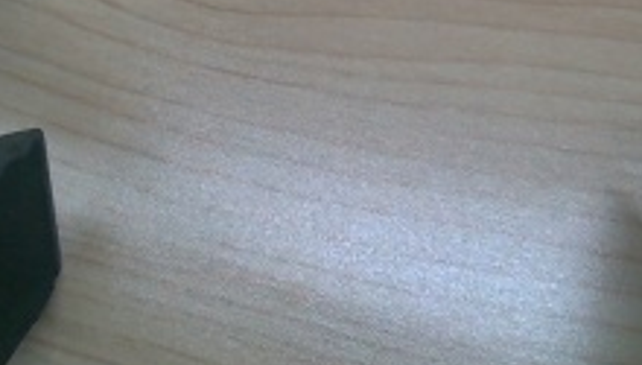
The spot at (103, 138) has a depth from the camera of 4.2 in.
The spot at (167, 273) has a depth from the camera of 3.9 in.
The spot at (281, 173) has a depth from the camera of 4.2 in.
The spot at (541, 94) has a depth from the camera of 4.4 in.
